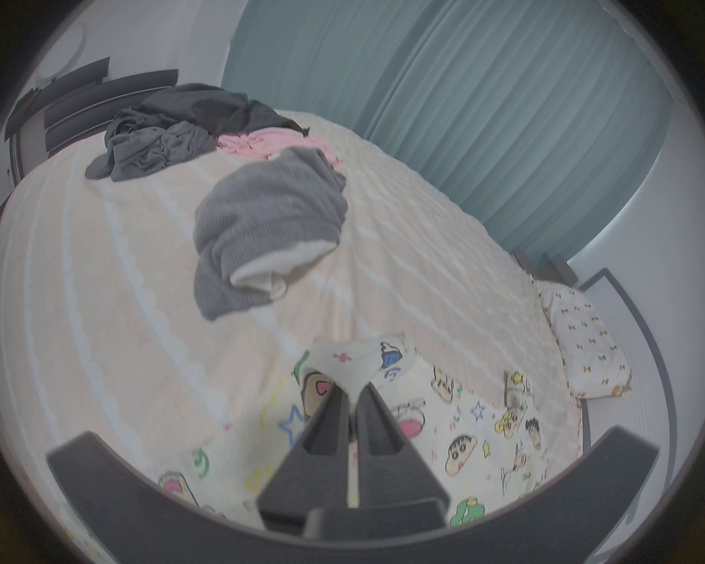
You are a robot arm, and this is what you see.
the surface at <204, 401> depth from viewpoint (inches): 3.9
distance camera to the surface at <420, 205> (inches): 22.0
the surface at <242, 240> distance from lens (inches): 5.3
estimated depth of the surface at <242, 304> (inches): 6.0
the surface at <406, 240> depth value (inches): 14.3
